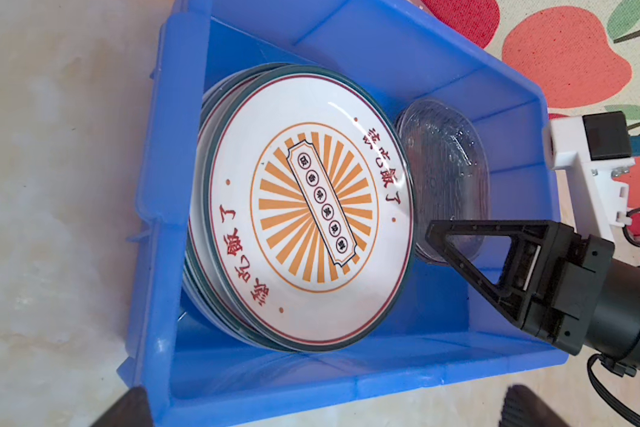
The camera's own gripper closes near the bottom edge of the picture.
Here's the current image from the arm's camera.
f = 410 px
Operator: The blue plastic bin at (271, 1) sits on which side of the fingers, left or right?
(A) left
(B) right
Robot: (A) left
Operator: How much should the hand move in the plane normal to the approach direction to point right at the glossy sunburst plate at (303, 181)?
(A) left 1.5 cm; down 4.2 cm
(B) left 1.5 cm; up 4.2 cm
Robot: (A) left 1.5 cm; down 4.2 cm
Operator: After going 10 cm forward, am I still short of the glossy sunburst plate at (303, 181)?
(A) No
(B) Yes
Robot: (B) Yes
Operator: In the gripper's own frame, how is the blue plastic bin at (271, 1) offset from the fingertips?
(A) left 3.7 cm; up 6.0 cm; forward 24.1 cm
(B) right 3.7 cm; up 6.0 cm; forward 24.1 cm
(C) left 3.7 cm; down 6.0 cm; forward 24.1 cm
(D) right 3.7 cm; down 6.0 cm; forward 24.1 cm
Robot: (A) left 3.7 cm; up 6.0 cm; forward 24.1 cm
